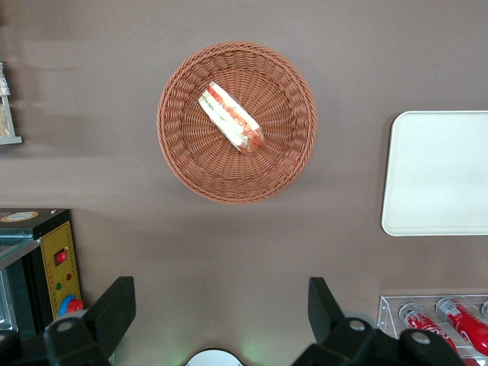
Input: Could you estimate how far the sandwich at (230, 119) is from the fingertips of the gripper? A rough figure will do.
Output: around 37 cm
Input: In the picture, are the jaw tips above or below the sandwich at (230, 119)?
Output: below
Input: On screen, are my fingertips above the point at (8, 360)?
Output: yes
